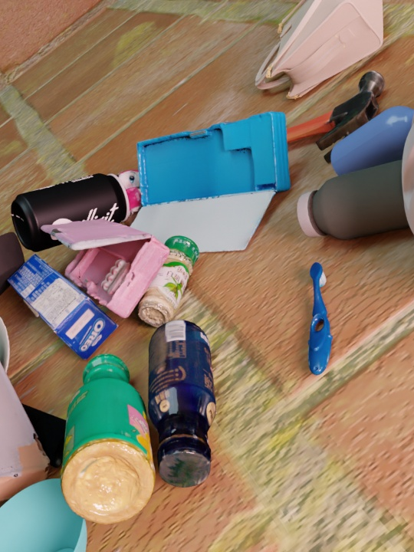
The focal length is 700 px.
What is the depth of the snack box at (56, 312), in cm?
85.9
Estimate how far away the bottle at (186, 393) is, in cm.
58.3
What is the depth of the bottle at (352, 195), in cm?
64.0
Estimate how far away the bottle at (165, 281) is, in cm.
75.8
